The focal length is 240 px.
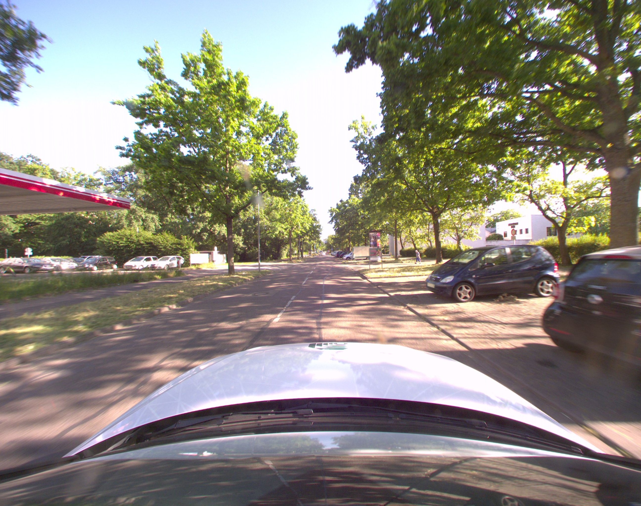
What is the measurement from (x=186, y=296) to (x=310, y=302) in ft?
17.5

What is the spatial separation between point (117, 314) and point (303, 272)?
43.3 ft

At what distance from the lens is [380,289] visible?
1014 cm

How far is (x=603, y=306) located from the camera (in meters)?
2.77

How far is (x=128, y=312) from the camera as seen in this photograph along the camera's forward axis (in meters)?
7.01

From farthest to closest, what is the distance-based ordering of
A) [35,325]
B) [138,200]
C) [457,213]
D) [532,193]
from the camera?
[138,200] > [457,213] > [532,193] > [35,325]

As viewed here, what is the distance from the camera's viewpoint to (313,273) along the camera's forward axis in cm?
1751

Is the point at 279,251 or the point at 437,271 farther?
the point at 279,251

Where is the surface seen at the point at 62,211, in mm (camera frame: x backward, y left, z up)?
(-17100, 18715, 2838)

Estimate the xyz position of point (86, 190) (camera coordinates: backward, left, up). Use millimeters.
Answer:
(-14021, 13913, 3506)

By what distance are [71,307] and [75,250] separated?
5343 centimetres

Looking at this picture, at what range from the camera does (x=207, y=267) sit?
26737 mm

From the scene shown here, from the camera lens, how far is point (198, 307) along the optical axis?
792 cm

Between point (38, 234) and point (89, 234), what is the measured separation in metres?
22.7

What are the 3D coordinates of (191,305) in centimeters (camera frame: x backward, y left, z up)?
(-830, 461, -185)

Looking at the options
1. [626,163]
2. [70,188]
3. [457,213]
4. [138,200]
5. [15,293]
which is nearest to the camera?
[626,163]

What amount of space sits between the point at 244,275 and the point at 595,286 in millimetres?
16375

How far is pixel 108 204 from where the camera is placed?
50.2ft

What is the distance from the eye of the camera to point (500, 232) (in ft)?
231

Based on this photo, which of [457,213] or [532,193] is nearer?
[532,193]

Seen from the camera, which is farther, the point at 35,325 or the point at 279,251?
the point at 279,251

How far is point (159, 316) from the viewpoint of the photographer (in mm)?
6894

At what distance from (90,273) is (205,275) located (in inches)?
256
